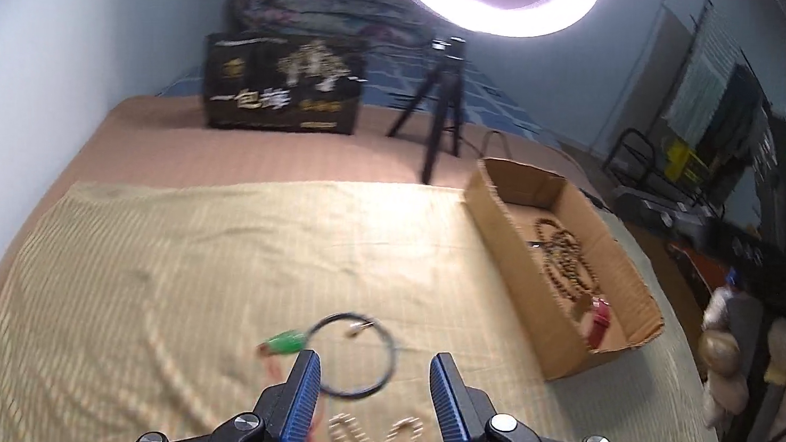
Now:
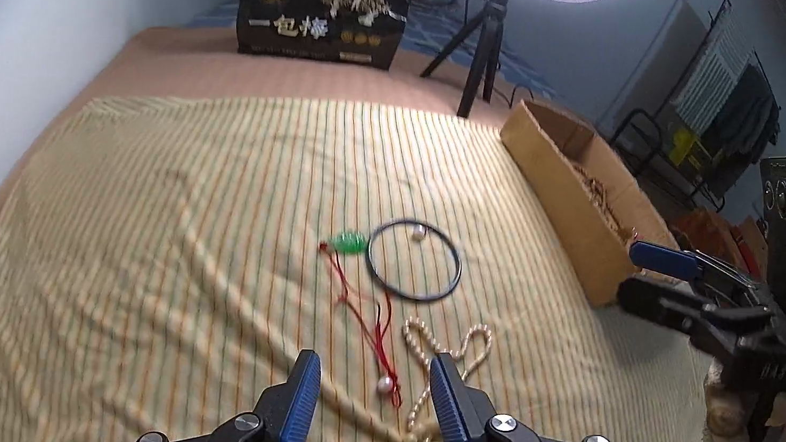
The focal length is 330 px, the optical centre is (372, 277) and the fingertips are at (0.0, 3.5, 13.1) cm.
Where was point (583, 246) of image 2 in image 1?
[537, 320]
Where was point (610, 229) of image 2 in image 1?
[561, 302]
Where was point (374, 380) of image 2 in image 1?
out of view
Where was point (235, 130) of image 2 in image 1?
[194, 224]
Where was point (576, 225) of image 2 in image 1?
[531, 297]
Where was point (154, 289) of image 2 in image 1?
[126, 384]
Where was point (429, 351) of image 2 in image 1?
out of view
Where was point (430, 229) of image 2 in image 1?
[366, 322]
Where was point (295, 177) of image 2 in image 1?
[244, 274]
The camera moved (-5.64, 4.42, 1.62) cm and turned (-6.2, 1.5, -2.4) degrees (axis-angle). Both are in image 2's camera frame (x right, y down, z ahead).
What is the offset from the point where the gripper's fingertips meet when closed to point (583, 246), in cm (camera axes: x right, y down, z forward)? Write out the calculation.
Match in image 1: (537, 320)
Lens distortion: too large to triangulate
Depth by eye ≈ 26.1 cm
Right of the camera ≈ 19.8 cm
Down from the camera ≈ -2.9 cm
From the fingertips = (right, down, depth) - fingertips = (19.8, -2.9, 26.1) - (0.0, 3.5, 13.1) = (19.8, -6.4, 13.0) cm
Would closing now pinch that exact spot? no
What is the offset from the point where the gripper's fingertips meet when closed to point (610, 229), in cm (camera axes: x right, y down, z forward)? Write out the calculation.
Match in image 1: (561, 302)
Lens distortion: too large to triangulate
Depth by eye ≈ 22.5 cm
Right of the camera ≈ 20.3 cm
Down from the camera ≈ -4.1 cm
From the fingertips = (right, down, depth) - fingertips = (20.3, -4.1, 22.5) - (0.0, 3.5, 13.1) = (20.3, -7.6, 9.4) cm
Would closing now pinch that exact spot? no
